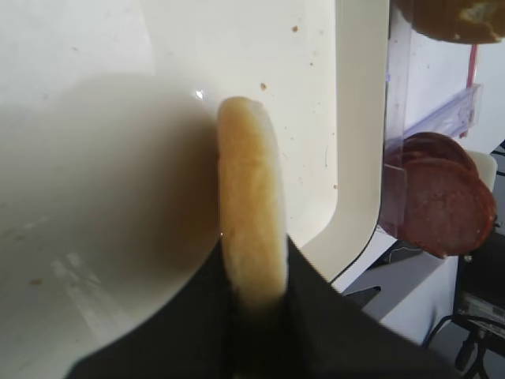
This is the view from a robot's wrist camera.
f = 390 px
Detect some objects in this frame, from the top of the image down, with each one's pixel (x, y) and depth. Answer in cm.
- brown bread roll: [461, 21], 18.0 cm
- clear plastic container: [455, 116], 32.6 cm
- red salami slice: [424, 144], 23.8 cm
- white tray: [108, 194], 13.3 cm
- red salami slice: [449, 211], 21.7 cm
- brown bread roll: [252, 222], 8.2 cm
- black cable: [428, 339], 43.6 cm
- black cable: [466, 350], 42.7 cm

